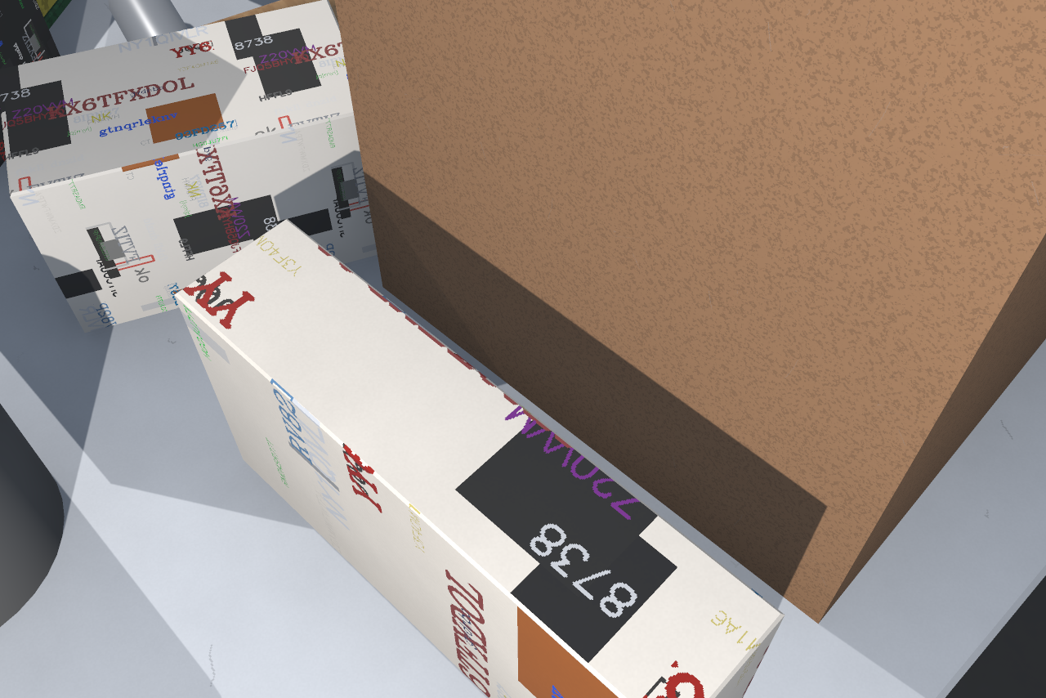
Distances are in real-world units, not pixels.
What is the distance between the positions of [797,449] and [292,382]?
0.13 m

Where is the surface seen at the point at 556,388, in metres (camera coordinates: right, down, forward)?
(0.011, 0.013, 0.358)

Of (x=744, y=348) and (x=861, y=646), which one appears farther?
(x=861, y=646)

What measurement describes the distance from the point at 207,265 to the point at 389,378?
5.84 inches

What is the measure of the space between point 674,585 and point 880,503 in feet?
0.21

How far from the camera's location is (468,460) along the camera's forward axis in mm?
259

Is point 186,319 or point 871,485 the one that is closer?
point 871,485

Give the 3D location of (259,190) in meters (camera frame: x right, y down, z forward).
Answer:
(-0.093, -0.056, 0.372)

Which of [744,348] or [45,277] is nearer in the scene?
[744,348]

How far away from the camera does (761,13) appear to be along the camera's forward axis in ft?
0.66

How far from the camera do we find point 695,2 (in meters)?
0.21

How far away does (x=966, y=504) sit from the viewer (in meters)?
0.35

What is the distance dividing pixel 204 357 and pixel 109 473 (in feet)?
0.26

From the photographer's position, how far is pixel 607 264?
0.949 ft

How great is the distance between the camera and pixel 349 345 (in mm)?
280

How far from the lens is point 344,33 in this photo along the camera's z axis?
12.35 inches

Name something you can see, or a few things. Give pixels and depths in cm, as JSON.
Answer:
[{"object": "box", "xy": [184, 156], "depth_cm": 35.0}]

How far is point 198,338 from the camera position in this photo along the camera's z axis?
11.91 inches
